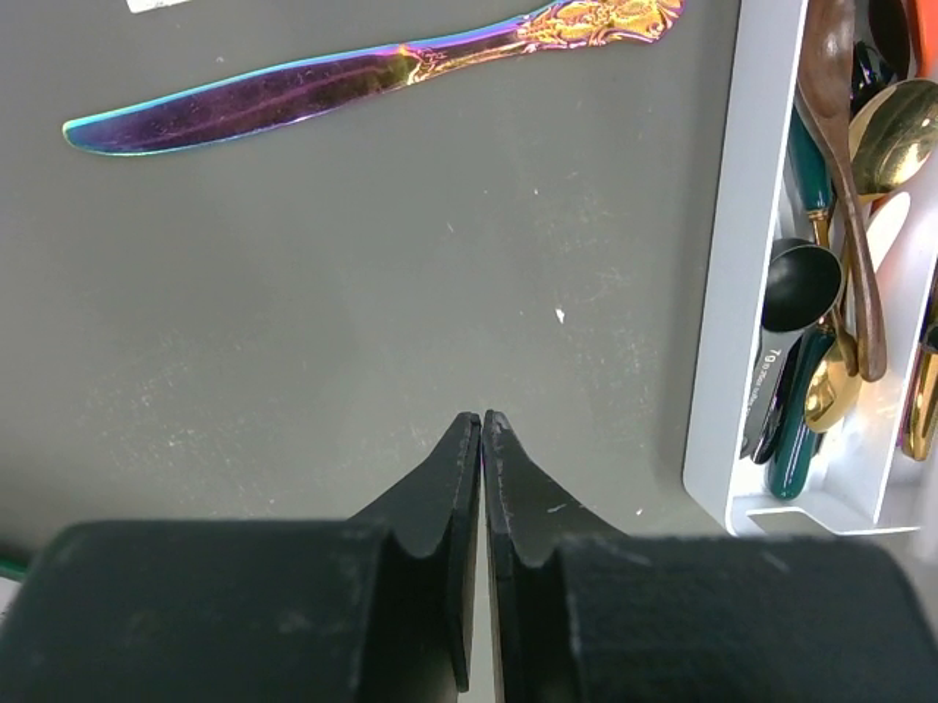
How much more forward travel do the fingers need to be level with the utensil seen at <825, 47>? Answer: 0.135 metres
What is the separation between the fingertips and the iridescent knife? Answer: 0.142 metres
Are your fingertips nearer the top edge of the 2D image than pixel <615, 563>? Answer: yes
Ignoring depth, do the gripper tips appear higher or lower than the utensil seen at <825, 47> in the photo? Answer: lower
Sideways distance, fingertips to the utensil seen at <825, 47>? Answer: 0.124 metres to the right
